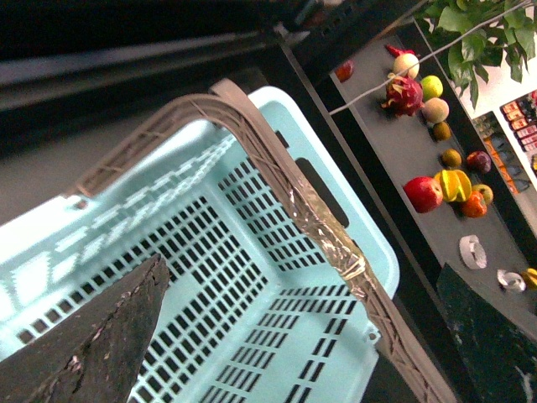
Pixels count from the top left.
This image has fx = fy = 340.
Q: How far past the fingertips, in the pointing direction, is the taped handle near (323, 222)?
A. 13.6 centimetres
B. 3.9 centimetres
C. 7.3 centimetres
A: C.
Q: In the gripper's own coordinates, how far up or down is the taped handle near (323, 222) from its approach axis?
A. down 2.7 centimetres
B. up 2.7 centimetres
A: A.
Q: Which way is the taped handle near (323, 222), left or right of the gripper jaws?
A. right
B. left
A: A.
